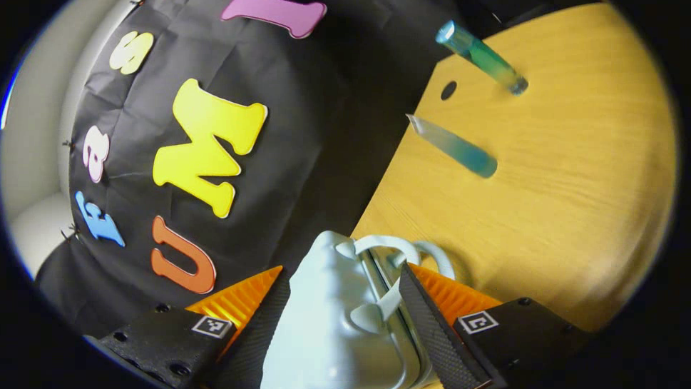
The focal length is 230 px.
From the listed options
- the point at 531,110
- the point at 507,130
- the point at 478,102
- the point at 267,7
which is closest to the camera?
the point at 531,110

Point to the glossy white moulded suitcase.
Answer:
(334, 334)

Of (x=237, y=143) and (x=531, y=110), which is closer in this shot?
(x=531, y=110)

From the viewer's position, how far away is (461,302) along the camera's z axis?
0.09m

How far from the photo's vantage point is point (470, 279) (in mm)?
202

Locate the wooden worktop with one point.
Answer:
[570, 184]

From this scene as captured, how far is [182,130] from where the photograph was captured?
47.3 cm

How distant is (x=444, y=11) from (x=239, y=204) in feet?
2.80

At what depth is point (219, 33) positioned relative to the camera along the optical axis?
1.316 feet

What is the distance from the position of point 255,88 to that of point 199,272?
0.66 m

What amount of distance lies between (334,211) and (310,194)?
0.260 feet

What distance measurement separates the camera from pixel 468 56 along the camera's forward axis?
0.18 metres

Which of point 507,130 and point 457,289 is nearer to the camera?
point 457,289

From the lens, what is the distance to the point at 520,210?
0.18m

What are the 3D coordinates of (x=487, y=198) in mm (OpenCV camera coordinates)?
(167, 9, 232)

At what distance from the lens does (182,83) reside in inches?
17.14

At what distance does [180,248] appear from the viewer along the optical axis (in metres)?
0.57

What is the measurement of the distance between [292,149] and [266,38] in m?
0.34

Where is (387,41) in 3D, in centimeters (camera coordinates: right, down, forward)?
(11.1, -45.0, 46.5)
